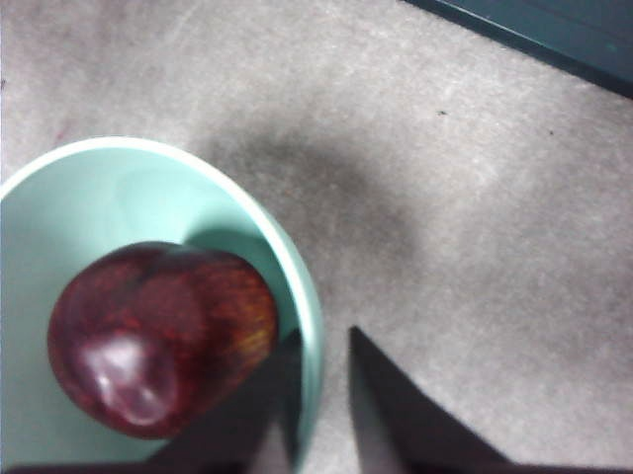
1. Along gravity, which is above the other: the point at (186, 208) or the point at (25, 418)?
The point at (25, 418).
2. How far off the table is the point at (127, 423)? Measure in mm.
56 mm.
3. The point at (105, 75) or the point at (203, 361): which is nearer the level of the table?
The point at (105, 75).
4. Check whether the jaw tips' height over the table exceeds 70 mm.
No.
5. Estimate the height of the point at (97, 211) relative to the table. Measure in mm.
27 mm.
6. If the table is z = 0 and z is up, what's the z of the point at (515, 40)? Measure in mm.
0 mm.
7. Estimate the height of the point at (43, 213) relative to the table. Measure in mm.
39 mm.
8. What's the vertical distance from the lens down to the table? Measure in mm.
155 mm.
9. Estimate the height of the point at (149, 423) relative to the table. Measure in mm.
56 mm.
